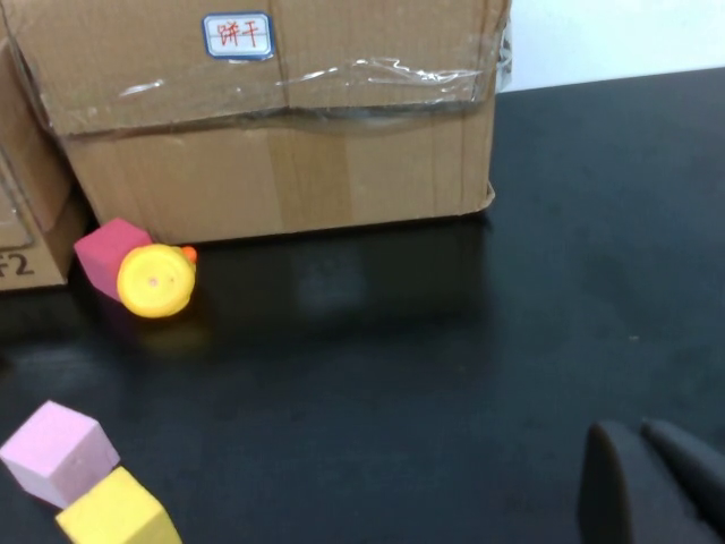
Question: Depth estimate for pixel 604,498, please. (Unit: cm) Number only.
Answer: 10.5

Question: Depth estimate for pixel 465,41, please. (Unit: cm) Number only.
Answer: 39.8

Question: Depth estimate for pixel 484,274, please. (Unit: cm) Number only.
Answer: 45.4

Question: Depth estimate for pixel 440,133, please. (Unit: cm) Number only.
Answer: 44.7

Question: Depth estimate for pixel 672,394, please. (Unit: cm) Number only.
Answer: 37.2

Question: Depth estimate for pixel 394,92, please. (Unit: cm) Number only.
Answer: 41.5

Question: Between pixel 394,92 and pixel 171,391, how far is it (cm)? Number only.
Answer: 22.1

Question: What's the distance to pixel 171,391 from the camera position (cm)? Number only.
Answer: 39.9

